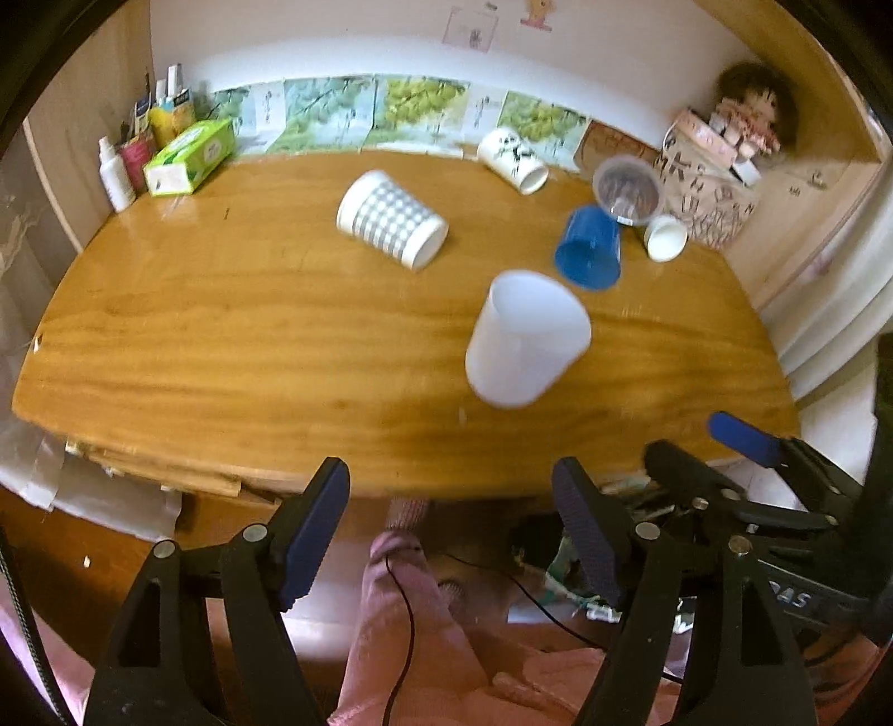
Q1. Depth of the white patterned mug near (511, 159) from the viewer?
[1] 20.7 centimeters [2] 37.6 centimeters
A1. 2

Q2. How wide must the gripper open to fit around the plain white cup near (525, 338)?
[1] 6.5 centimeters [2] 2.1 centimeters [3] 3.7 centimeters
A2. 1

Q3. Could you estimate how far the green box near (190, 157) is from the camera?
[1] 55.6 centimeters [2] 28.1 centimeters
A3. 2

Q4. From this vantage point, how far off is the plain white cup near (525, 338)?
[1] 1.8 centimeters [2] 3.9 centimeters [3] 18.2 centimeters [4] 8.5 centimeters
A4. 3

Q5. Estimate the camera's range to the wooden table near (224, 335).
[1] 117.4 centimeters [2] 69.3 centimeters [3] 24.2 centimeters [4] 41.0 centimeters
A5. 3

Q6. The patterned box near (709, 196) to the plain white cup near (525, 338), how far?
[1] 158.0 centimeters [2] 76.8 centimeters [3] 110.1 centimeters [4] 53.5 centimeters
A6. 4

